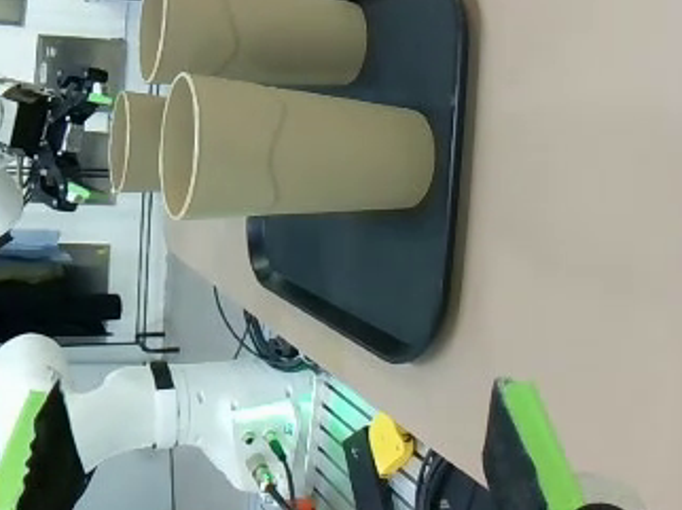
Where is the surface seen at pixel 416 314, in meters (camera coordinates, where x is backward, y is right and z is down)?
(-0.500, 0.049, 0.039)

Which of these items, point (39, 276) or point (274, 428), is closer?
point (274, 428)

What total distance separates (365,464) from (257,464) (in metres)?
0.201

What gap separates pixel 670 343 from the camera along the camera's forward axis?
1.041 ft

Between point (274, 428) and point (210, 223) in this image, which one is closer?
point (210, 223)

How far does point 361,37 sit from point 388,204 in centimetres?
14.6

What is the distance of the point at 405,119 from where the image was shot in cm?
47.8

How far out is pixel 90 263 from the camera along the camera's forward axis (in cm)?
397.8

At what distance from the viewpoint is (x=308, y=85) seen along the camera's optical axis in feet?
1.984

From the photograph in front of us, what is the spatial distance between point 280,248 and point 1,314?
3564mm

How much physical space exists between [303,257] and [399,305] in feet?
0.530

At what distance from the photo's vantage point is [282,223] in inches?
27.53

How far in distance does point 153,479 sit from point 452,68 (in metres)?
4.924

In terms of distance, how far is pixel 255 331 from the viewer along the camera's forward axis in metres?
1.056

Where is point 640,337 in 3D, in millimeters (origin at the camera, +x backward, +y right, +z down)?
(-333, 137, 39)

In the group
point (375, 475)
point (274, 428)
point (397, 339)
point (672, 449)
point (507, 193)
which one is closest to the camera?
point (672, 449)

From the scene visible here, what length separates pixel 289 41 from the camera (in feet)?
1.736

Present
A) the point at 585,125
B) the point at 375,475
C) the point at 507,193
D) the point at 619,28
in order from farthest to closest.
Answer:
the point at 375,475 > the point at 507,193 > the point at 585,125 > the point at 619,28

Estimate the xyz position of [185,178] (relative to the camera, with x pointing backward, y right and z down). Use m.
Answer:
(-0.462, -0.095, -0.046)

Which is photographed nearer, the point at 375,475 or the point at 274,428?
the point at 375,475

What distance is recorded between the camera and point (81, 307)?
3.953 meters

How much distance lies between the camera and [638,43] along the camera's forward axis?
0.328 m

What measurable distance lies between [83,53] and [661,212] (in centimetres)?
410.3
